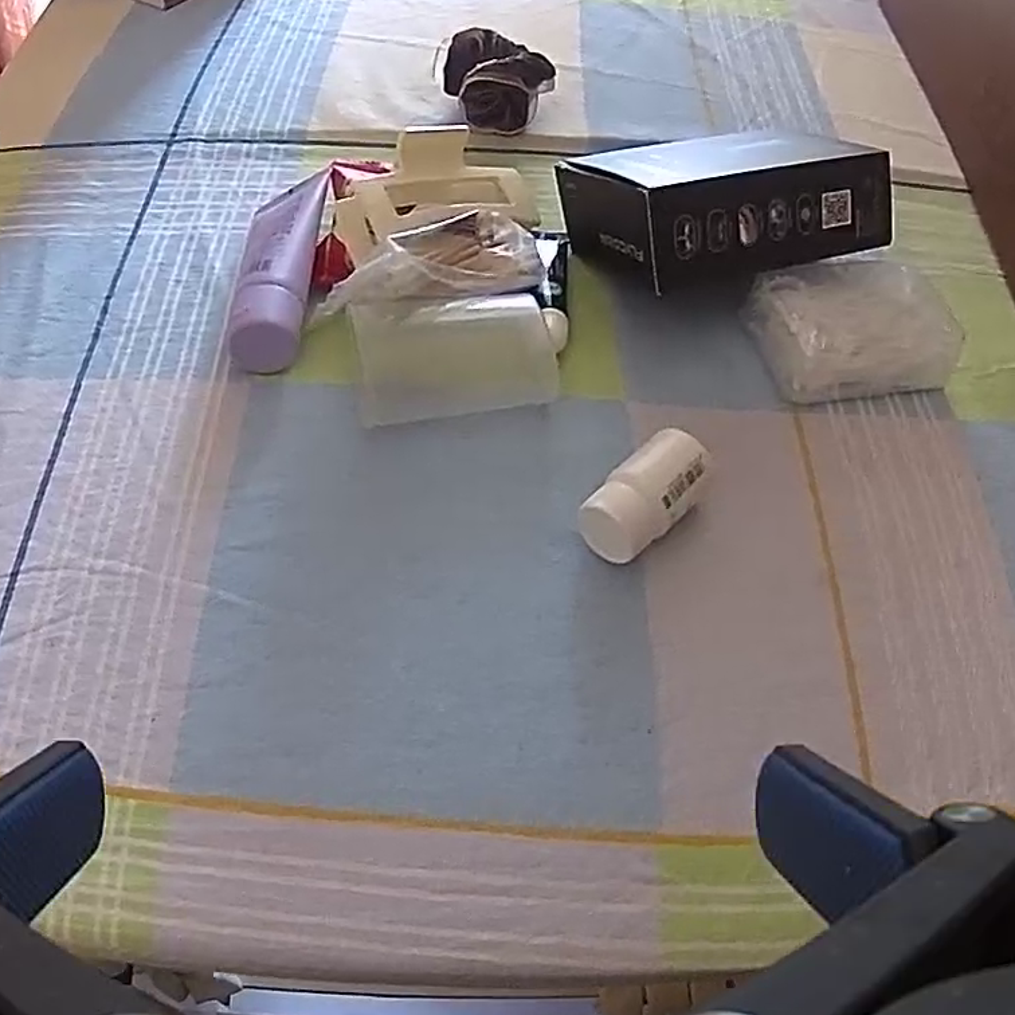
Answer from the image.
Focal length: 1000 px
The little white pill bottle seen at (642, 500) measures three centimetres across.
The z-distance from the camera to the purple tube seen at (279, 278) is thirty-eight centimetres.
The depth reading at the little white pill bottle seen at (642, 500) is thirty-two centimetres.
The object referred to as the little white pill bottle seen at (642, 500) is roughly five centimetres long.
